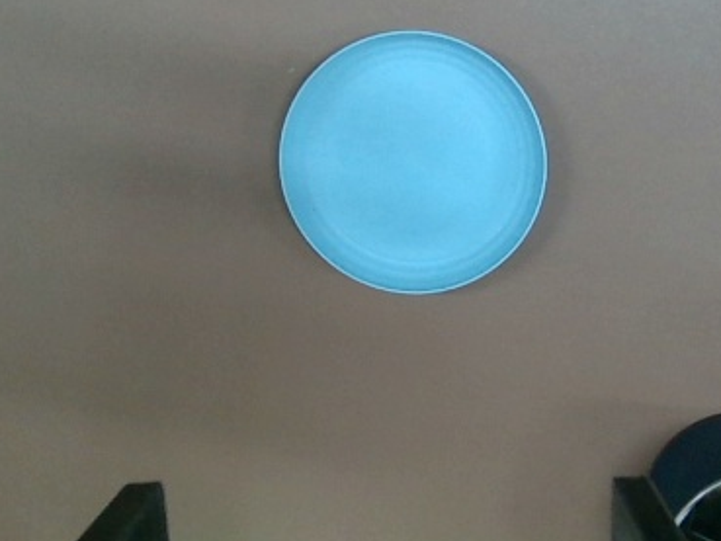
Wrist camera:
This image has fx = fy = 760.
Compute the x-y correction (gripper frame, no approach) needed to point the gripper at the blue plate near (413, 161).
Left 8 millimetres and up 51 millimetres
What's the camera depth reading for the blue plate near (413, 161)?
Roughly 585 millimetres
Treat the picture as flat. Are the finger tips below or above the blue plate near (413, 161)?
Below
